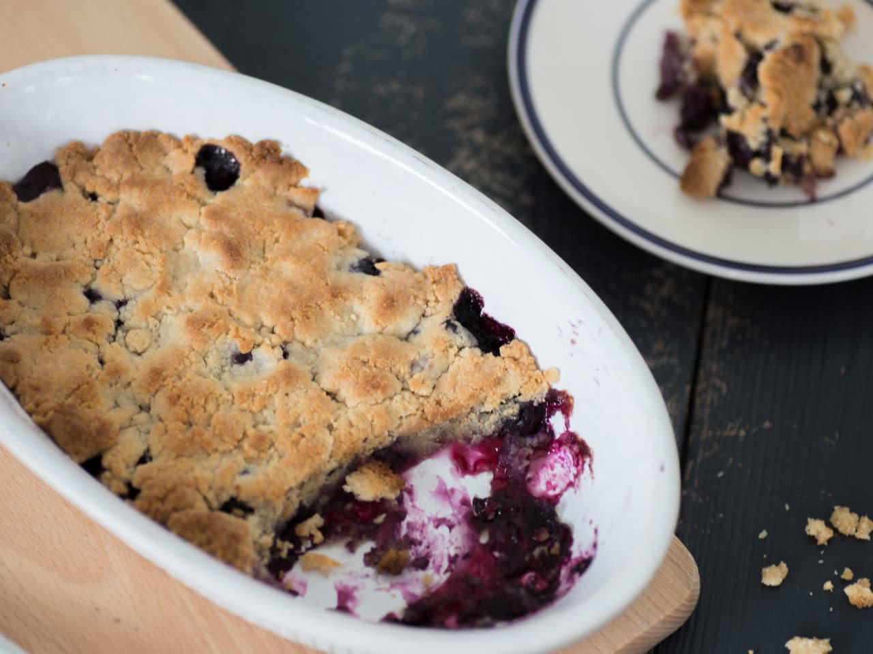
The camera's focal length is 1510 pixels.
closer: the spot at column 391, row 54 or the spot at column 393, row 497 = The spot at column 393, row 497.
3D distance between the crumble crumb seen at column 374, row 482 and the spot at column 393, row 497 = 0.010 metres.
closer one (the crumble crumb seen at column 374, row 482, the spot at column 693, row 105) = The crumble crumb seen at column 374, row 482.
